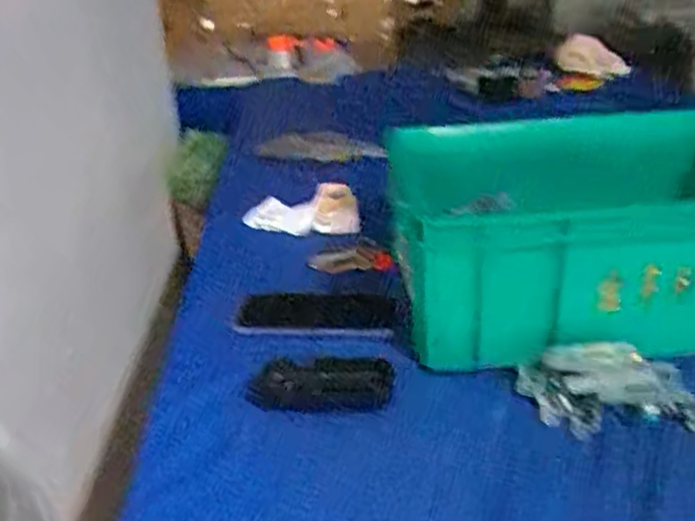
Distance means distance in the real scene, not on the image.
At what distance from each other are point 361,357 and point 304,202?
1.447 feet

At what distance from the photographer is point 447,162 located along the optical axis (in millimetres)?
890

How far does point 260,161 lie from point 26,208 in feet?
1.77

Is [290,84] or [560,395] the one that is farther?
[290,84]

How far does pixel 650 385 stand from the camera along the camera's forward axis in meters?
0.54

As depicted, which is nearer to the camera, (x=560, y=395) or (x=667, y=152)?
(x=560, y=395)

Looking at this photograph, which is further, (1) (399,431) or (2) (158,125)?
(2) (158,125)

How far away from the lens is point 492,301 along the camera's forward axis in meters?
0.61

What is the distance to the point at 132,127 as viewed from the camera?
162.8 cm

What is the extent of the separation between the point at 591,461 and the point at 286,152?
0.71m

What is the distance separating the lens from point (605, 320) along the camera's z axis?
1.992 ft

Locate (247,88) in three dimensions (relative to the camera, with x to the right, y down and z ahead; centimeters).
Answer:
(-26.1, -44.8, 182.2)

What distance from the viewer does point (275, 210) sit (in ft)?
3.21

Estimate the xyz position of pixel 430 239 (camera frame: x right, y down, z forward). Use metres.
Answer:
(0.069, -0.018, 0.585)

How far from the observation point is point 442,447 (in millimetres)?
579

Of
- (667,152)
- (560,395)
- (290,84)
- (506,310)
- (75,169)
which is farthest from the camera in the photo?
(290,84)

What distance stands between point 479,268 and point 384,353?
0.394 ft

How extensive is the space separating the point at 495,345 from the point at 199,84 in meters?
1.50

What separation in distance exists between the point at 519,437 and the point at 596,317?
12.9 cm

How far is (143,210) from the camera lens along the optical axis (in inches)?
59.03

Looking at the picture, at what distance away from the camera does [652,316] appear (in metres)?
0.60

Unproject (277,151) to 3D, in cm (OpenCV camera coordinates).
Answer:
(-11.1, -17.4, 111.8)

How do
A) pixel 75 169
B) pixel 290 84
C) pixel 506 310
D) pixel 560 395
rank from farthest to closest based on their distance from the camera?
pixel 290 84 → pixel 75 169 → pixel 506 310 → pixel 560 395
